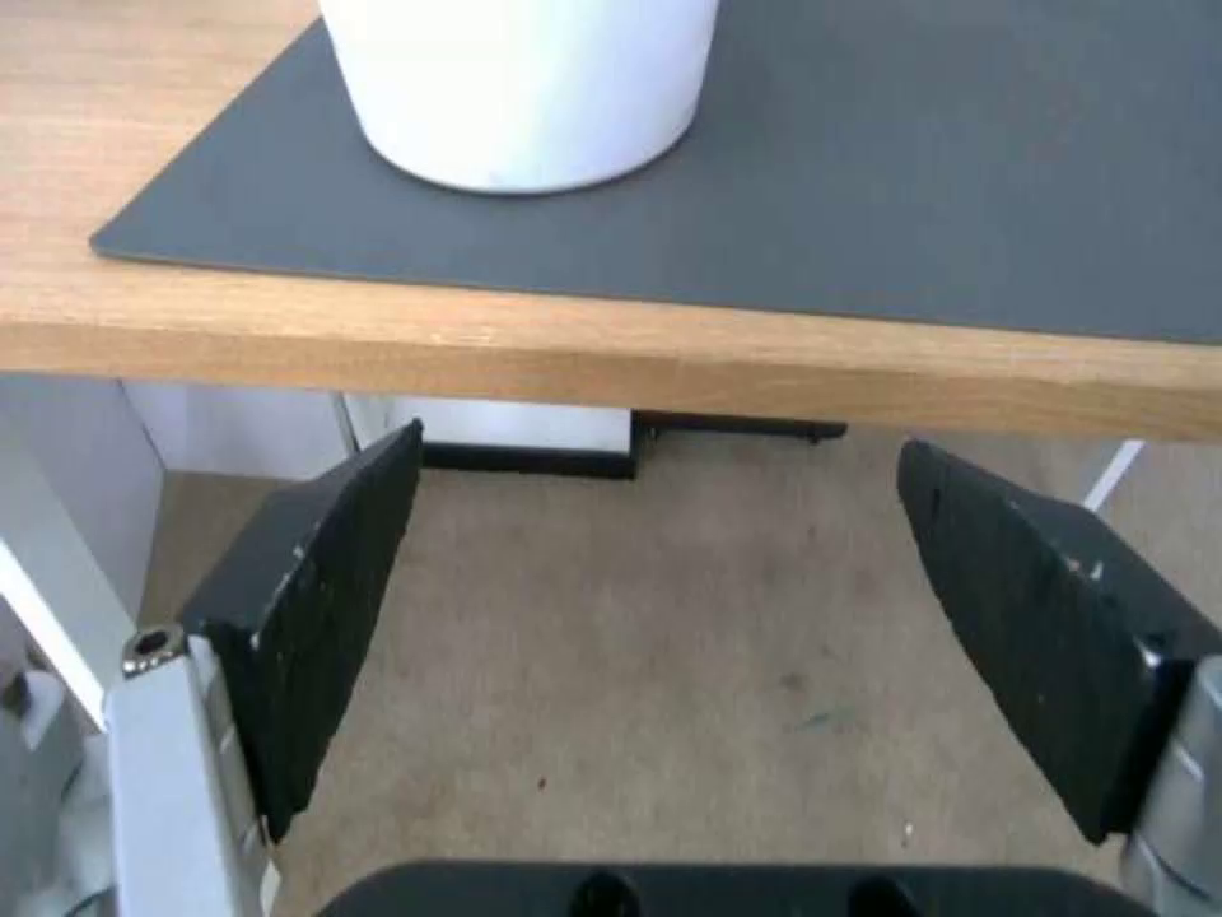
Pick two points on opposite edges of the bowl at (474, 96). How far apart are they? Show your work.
Real span ≈ 17.7 cm
Edge pixels: (349, 96), (698, 96)
Span in the image = 698 − 349 = 349 px
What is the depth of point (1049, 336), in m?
0.265
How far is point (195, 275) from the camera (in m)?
0.282
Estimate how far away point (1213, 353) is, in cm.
25.8
